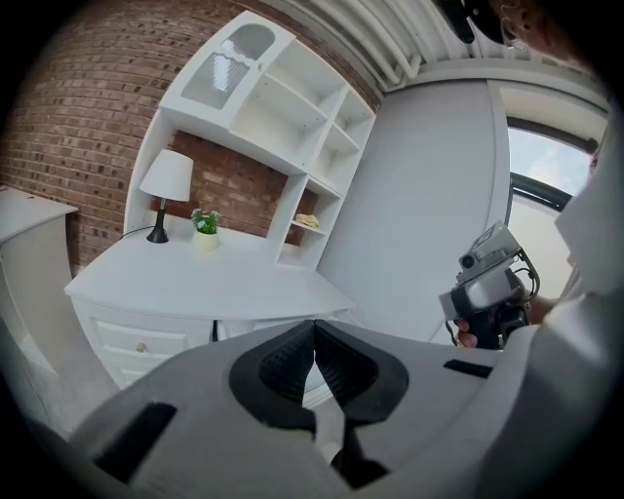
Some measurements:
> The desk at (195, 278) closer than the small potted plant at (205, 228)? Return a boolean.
true
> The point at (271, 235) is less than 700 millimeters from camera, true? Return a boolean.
false
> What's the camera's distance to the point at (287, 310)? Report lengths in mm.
459 millimeters
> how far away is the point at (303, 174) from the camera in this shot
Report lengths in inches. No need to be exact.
28 inches
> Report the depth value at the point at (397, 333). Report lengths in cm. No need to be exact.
76 centimeters
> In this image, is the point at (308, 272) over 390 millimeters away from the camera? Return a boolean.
true
